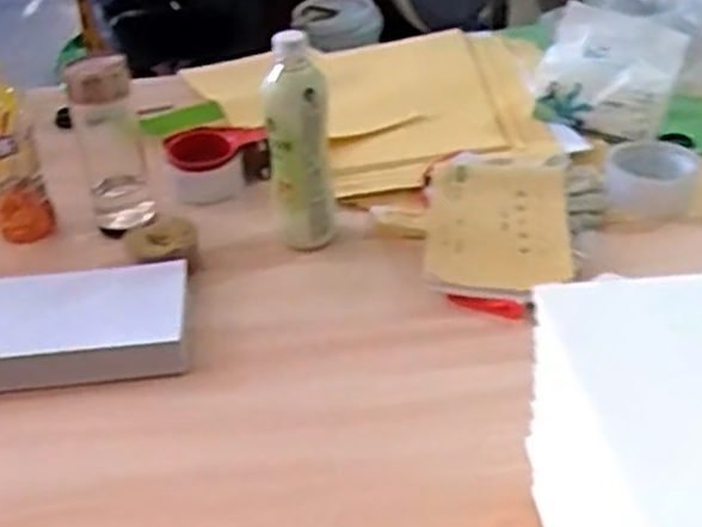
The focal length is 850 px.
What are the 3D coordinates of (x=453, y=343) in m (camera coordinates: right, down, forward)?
(0.086, 0.068, 0.743)

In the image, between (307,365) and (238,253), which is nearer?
(307,365)

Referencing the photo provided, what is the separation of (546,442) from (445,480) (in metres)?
0.100

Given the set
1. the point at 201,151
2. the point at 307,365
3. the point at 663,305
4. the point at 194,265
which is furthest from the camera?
the point at 201,151

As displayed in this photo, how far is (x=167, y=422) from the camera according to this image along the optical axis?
0.670 m

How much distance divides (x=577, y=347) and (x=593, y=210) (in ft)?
1.328

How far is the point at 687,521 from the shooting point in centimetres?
48.3

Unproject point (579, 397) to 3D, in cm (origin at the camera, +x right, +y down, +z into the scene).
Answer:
(13.2, 7.8, 51.4)

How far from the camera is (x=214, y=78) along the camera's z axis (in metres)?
1.250

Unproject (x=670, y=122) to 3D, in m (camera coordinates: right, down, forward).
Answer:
(0.373, -0.167, 1.037)

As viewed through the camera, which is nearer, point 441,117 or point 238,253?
point 238,253

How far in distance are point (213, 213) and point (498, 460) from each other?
1.529 ft

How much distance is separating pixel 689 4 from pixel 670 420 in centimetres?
71.3

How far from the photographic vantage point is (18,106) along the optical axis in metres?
0.832

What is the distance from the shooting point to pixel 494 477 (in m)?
0.622

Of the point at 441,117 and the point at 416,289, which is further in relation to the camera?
the point at 441,117

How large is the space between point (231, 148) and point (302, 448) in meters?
0.424

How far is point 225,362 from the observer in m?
0.733

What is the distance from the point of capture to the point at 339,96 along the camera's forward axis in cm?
109.5

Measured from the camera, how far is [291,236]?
840 millimetres

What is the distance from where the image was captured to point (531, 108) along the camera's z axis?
1061 mm

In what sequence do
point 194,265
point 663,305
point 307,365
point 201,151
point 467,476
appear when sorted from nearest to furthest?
point 663,305 → point 467,476 → point 307,365 → point 194,265 → point 201,151

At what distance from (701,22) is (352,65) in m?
0.432
